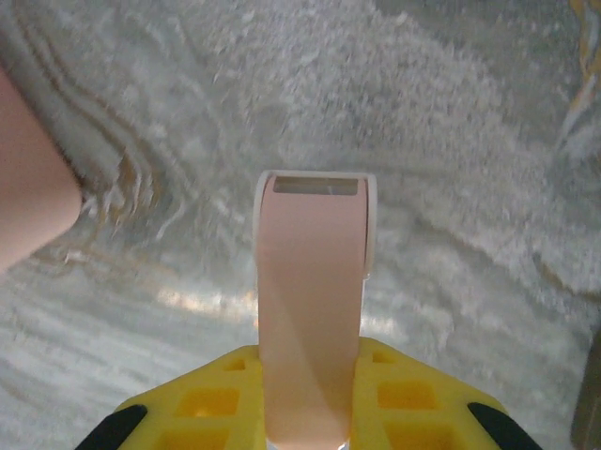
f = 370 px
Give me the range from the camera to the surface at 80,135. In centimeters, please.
13.3
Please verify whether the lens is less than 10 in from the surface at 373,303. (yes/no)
Yes.
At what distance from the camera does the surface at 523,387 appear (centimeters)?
14.0
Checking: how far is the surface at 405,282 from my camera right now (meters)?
0.133
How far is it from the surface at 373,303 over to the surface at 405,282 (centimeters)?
1.4
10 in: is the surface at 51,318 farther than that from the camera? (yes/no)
No.
